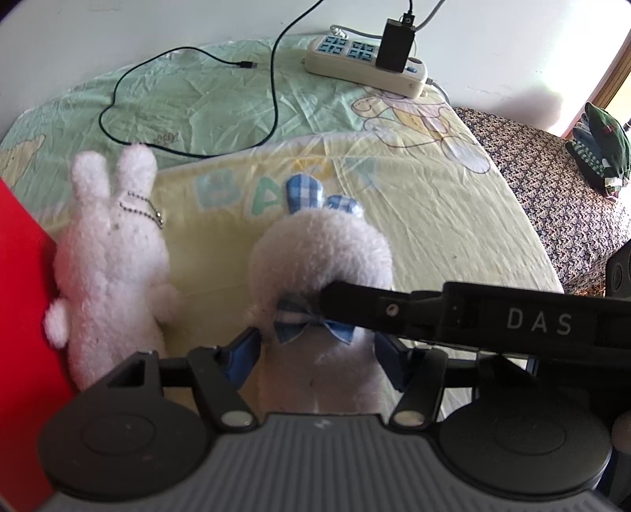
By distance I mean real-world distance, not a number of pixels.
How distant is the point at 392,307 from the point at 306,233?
5.2 centimetres

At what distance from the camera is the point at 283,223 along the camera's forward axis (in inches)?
5.51

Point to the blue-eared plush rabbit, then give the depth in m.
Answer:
(322, 252), 0.128 m

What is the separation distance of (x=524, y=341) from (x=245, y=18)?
0.533m

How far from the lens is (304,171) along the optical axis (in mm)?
245

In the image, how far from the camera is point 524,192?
1.580 feet

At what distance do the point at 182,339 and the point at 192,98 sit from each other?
27.9 centimetres

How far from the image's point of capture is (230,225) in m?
0.213

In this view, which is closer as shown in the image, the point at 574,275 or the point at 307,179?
the point at 307,179

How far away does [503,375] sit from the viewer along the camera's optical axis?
78 millimetres

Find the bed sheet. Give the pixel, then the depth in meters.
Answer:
(454, 205), 0.257 meters

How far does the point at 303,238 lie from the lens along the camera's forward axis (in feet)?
0.429

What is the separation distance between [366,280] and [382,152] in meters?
0.187

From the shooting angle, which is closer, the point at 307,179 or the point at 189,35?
the point at 307,179

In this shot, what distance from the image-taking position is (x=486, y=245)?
9.48 inches

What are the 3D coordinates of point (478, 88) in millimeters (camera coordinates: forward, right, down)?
(575, 388, -439)

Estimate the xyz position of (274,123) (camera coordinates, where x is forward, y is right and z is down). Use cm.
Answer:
(27.4, -5.2, -14.2)

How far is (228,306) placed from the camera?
18.6 centimetres

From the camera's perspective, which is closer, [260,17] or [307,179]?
[307,179]
